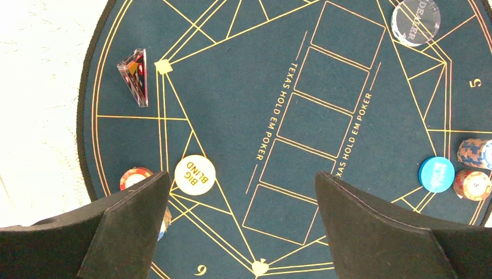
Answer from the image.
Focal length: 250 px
Input: After going 10 cm forward, am I still short of the red-edged chip at [137, 174]? Write 1 for yes and 0 for no.
Output: 0
Input: Are my finger tips less than 40 cm off from the blue disc at [436, 171]? Write 1 for yes and 0 for no.
Output: 1
Input: In which direction and by how much should the end effector translate sideways to align with the red-edged chip at [137, 174]? Answer in cm. Answer in a sentence.
Output: My estimate is 12.8 cm left.
